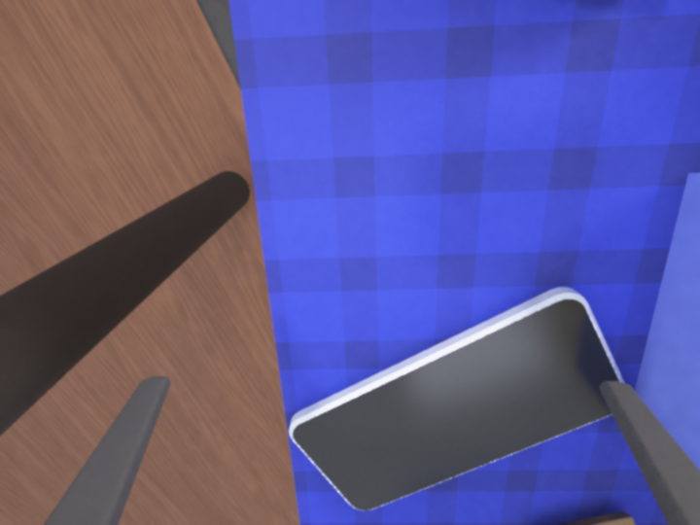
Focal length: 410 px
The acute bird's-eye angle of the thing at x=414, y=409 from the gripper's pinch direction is 33°.
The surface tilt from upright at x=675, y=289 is 0°.
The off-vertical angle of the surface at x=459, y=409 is 90°.
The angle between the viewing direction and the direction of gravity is 23°.
